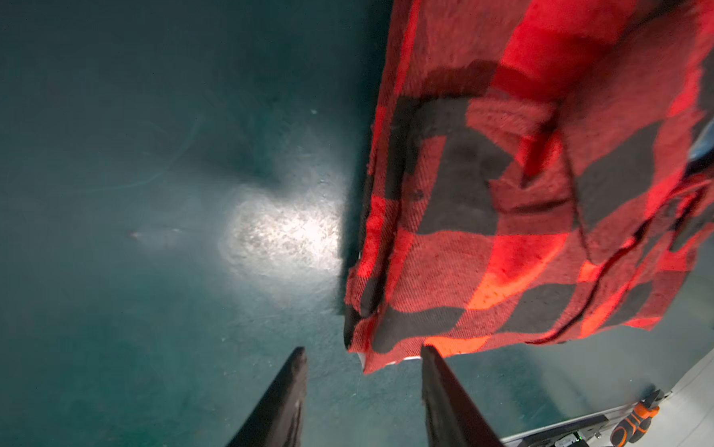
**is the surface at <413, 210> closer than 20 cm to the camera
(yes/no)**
yes

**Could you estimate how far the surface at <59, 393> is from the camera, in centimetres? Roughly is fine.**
Roughly 14 cm.

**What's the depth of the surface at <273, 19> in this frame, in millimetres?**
89 mm from the camera.

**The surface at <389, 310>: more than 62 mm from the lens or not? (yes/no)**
yes

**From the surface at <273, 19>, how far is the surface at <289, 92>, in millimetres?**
About 21 mm apart.

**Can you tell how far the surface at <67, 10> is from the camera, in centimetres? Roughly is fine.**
The camera is 8 cm from the surface at <67, 10>.

